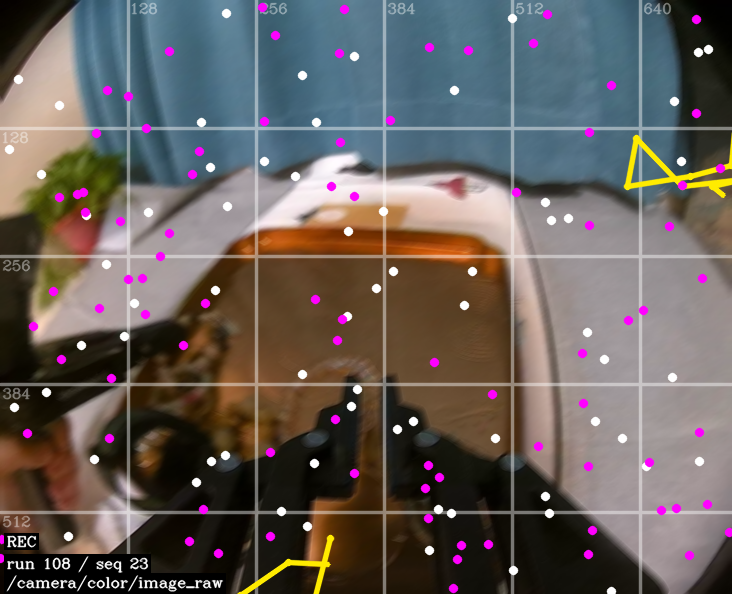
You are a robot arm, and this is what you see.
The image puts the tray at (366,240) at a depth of 241 mm.
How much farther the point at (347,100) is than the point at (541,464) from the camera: 239 mm.
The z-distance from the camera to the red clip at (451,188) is 322 mm.
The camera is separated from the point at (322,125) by 385 mm.
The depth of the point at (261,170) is 429 mm.
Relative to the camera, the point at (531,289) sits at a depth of 184 mm.
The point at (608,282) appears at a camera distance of 174 mm.
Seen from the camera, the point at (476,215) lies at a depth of 267 mm.
